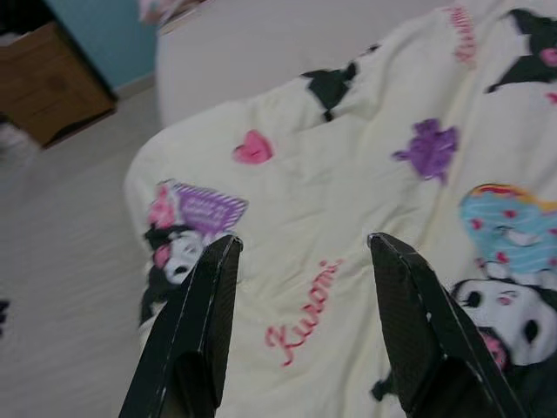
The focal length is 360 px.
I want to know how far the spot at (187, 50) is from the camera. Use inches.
36.9 inches

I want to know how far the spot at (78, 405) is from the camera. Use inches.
38.3 inches

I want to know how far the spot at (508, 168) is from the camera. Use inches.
18.1 inches

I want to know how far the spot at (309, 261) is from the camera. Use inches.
18.6 inches

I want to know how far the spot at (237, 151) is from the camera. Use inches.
24.1 inches

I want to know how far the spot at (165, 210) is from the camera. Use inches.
23.8 inches

